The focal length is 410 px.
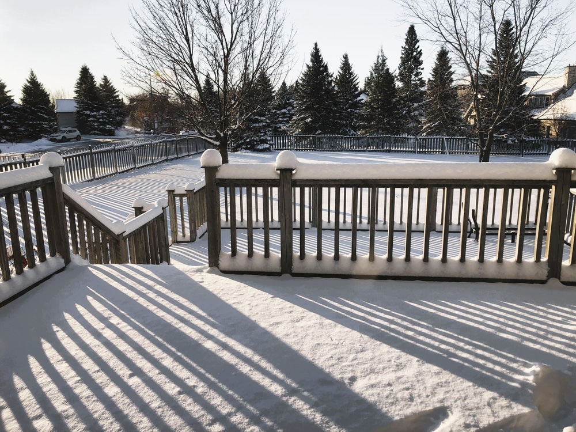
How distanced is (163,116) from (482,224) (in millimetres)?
10130

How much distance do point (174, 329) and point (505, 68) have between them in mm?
11166

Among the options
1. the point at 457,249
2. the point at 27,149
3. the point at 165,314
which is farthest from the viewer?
the point at 27,149

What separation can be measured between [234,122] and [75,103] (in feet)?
150

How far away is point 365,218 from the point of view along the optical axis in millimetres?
8742

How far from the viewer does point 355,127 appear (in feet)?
112

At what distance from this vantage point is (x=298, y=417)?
78.3 inches

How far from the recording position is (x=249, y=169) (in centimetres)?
369

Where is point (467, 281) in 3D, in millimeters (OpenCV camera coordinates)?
(1572, 578, 3635)

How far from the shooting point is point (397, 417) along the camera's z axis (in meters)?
1.98

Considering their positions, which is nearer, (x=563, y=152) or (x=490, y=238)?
(x=563, y=152)

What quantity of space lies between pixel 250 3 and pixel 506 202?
31.7 feet

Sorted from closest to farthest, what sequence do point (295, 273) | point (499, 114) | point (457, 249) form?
1. point (295, 273)
2. point (457, 249)
3. point (499, 114)

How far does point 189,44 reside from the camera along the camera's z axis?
10758 millimetres

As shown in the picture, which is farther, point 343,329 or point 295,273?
point 295,273

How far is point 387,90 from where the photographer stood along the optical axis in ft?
100

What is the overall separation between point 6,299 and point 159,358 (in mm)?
1591

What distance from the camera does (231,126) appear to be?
11422 millimetres

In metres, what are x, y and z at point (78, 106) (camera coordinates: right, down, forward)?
(-22.10, -11.52, 43.78)

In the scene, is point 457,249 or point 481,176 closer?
point 481,176

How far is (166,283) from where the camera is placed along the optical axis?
3.62m

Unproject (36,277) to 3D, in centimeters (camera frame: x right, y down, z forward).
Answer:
(-215, 53, 354)

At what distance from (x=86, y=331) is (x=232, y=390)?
123 centimetres
